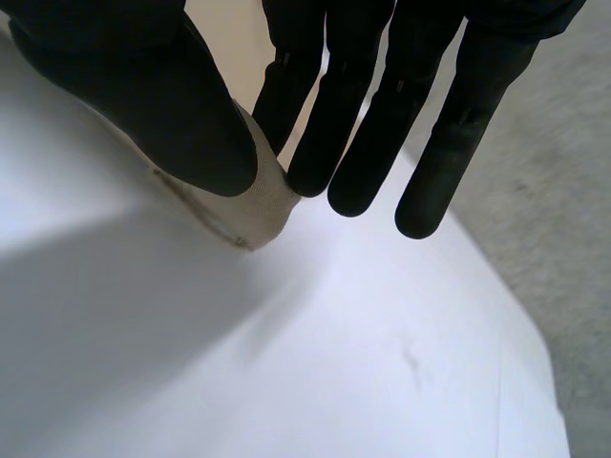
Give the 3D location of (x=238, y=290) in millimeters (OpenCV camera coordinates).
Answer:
(-37, 37, 215)

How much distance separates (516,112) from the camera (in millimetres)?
543

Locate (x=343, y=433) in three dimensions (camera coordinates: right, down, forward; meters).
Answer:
(0.023, 0.117, 0.211)

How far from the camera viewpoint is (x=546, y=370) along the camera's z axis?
0.535 meters

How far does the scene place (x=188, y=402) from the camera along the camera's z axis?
0.533ft

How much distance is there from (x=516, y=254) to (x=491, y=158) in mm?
160

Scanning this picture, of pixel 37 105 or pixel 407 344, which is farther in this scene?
pixel 407 344

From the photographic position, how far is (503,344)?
46.3cm

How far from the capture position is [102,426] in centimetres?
13.7

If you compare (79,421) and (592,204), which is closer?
(79,421)

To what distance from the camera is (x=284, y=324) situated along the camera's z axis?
22.6cm

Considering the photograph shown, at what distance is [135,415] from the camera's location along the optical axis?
0.477ft

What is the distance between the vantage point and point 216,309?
0.198 m

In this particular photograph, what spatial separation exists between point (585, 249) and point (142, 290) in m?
0.623

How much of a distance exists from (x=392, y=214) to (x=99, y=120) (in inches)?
12.49

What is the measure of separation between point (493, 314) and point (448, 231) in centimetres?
13.1

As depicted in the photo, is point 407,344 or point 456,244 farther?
point 456,244
